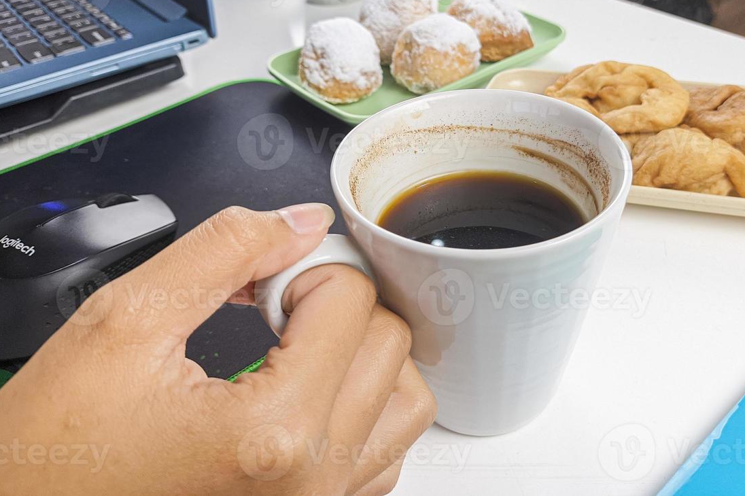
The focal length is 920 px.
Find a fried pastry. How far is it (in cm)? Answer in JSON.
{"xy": [625, 95], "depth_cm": 50.8}
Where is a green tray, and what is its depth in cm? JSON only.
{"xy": [395, 90], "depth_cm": 59.5}
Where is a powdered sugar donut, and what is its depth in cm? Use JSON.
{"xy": [393, 10], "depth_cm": 62.0}
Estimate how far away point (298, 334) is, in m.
0.315
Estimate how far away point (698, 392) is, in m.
0.385
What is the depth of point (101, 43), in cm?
57.2
